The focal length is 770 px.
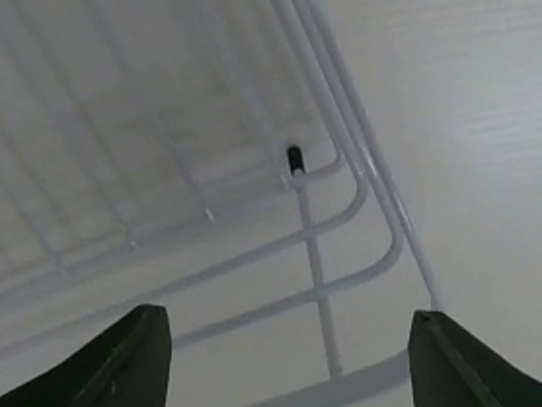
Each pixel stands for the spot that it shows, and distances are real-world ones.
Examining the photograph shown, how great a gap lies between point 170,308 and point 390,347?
9.5cm

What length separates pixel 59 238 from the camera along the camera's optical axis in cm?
30.4

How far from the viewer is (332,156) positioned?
0.933 ft

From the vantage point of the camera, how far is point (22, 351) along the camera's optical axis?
1.077ft

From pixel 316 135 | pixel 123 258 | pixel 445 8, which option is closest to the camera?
pixel 445 8

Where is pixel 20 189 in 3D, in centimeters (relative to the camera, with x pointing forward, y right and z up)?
(29.4, -9.5, 0.5)

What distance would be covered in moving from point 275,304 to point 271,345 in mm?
22

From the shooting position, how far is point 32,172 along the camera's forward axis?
0.952 feet

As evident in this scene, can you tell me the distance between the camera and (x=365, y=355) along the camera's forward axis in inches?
12.93

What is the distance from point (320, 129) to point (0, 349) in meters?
0.167

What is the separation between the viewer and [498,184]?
0.288 meters

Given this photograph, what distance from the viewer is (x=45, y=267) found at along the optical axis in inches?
12.23

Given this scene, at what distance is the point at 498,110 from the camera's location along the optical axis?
27.4 cm

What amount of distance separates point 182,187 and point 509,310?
0.144m

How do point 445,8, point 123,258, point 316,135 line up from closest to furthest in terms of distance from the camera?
point 445,8 < point 316,135 < point 123,258

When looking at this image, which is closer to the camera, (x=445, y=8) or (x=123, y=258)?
(x=445, y=8)

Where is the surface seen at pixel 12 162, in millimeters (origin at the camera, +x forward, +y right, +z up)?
(288, -96, 15)

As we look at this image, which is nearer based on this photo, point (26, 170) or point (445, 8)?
point (445, 8)

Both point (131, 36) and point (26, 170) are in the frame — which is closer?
point (131, 36)

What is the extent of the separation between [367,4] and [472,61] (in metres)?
0.043

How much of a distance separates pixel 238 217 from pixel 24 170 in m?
0.082

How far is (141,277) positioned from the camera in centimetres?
31.2

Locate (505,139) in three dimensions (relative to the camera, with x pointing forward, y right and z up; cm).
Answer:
(28.0, 8.6, 2.4)
